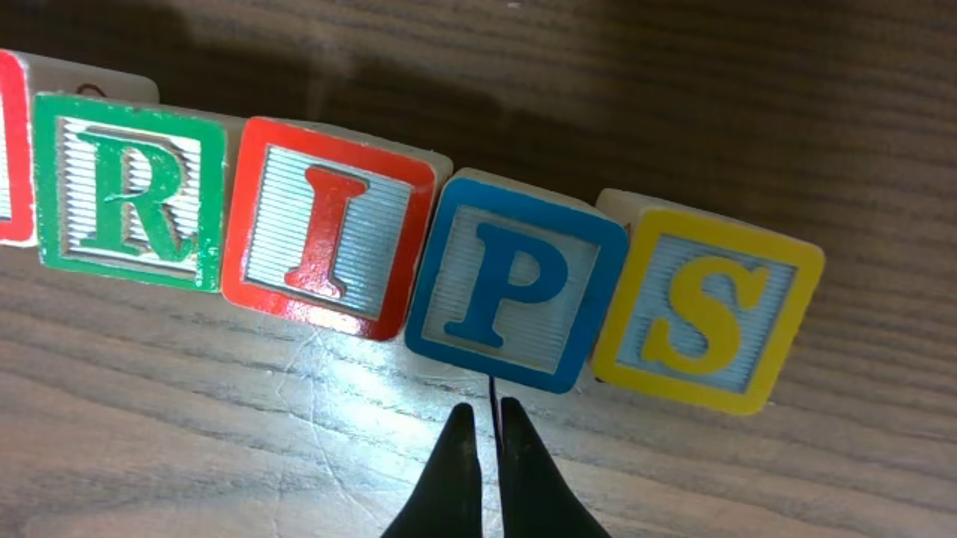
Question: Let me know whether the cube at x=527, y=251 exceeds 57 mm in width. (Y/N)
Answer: N.

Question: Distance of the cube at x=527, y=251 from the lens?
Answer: 75 mm.

